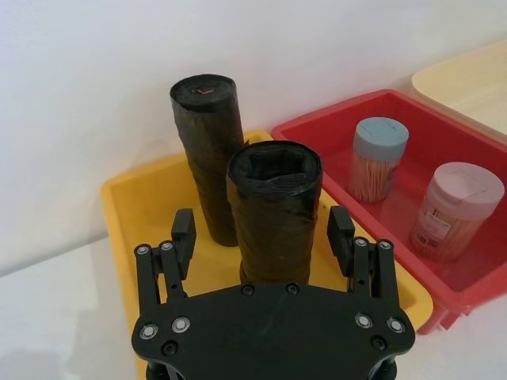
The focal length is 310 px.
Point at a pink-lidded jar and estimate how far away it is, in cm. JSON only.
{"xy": [459, 210], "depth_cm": 24.4}
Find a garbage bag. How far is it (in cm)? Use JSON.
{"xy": [273, 214], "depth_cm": 15.1}
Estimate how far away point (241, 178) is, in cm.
15.2
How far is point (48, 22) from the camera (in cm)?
20.5
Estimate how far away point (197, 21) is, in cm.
25.4
